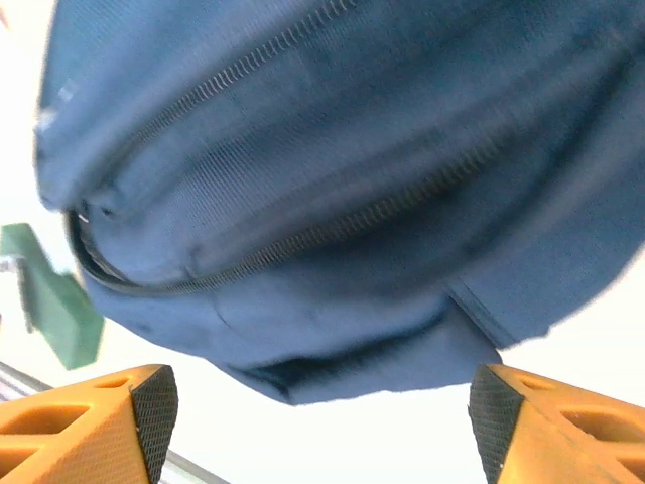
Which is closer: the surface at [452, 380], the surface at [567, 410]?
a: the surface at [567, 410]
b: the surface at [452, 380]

a

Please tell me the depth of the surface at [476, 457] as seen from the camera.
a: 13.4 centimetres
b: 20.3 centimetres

b

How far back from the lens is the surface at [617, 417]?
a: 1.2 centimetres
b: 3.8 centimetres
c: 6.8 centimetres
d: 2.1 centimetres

c

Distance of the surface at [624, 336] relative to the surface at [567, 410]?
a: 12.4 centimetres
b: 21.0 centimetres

a

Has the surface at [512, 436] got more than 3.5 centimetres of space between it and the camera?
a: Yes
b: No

a

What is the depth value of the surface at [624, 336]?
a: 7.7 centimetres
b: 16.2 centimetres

b

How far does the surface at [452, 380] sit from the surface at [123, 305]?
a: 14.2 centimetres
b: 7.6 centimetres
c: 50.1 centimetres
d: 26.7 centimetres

a

